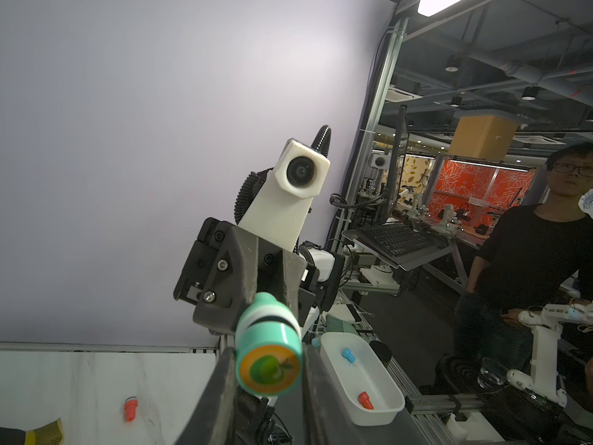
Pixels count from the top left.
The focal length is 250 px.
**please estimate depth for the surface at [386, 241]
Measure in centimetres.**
73.9

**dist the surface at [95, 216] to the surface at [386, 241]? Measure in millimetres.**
767

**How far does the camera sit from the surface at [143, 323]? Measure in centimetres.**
69.0

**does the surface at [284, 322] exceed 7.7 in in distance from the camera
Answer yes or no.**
no

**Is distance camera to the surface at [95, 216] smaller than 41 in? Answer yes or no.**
yes

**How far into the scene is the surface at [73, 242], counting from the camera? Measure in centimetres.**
57.0

